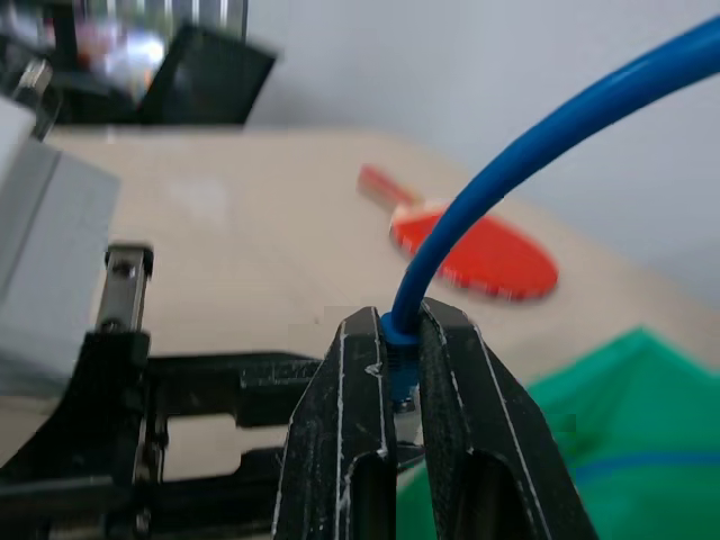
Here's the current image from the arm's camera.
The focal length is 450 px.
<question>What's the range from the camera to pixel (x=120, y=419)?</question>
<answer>0.094 metres</answer>
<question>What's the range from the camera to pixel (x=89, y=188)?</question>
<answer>0.105 metres</answer>
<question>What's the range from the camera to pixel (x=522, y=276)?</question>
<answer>0.401 metres</answer>
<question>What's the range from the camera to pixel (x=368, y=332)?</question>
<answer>0.080 metres</answer>
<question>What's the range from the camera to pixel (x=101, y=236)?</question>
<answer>0.105 metres</answer>
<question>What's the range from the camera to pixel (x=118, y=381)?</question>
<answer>0.099 metres</answer>
